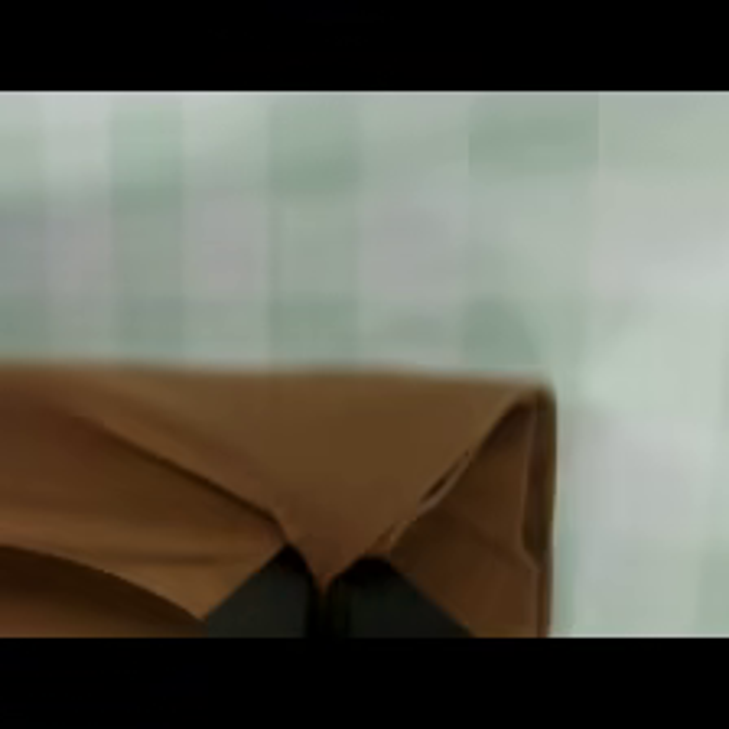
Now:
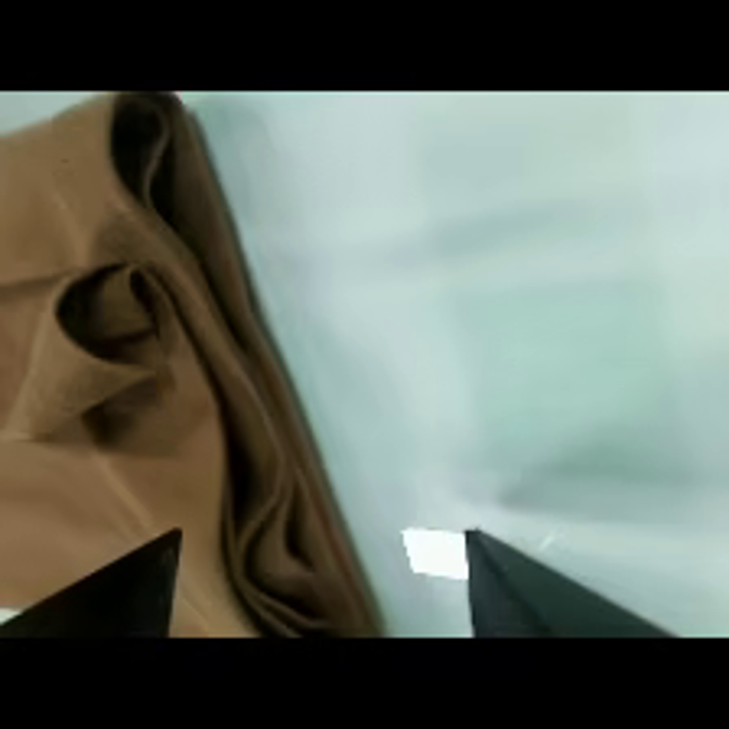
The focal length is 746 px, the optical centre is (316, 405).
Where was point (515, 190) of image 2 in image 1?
out of view
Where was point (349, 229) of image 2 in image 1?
[608, 486]
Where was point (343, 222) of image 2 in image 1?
[605, 480]
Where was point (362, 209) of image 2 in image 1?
[624, 477]
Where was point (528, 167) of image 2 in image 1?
out of view
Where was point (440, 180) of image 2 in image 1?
[692, 475]
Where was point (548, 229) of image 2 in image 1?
out of view
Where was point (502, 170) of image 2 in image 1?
out of view
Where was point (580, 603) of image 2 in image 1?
on the gripper
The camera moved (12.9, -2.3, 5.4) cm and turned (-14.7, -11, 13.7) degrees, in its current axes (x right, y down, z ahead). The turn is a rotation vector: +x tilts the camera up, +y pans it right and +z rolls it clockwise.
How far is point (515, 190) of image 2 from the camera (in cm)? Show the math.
Match in image 1: out of view, so can't triangulate
Estimated depth ~ 13.8 cm
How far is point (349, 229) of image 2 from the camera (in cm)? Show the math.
Match in image 1: (608, 486)
Lens distortion: small
Without the rotation = (608, 486) rotated by (14.7, 11, -13.7) degrees = (784, 193)
Parallax in x = 784 - 349 = 435 px
Pixels from centre = 784 - 316 = 468 px
Depth = (focal length * move right - pixels from centre * move ahead) / parallax = (746 * 12.9 - 468 * 5.4) / 435 = (9623.4 - 2527.2) / 435 = 7096.2 / 435 = 16.3 cm
